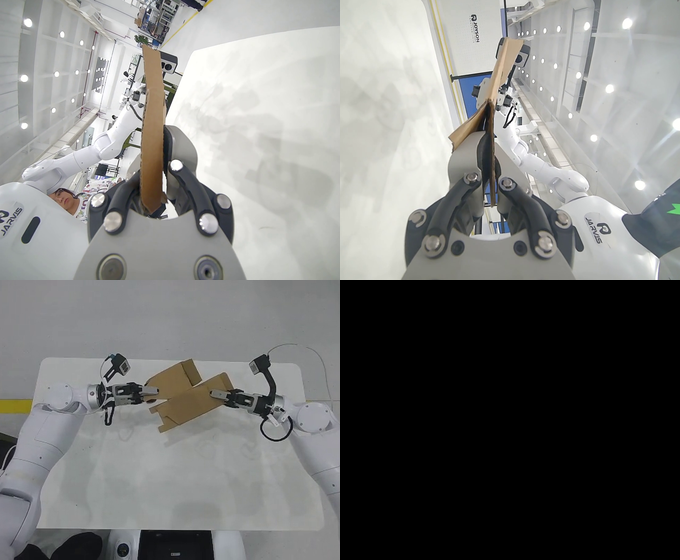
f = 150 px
Question: How much farther from the camera is point (x=460, y=119) than the table at (x=364, y=103), in cm?
Answer: About 299 centimeters.

Question: Estimate the distance from the camera to point (x=606, y=143). (Unit: cm)
Answer: About 404 centimeters.

Question: Please report the distance between the lens and point (x=515, y=262). (Unit: cm)
Answer: About 5 centimeters.

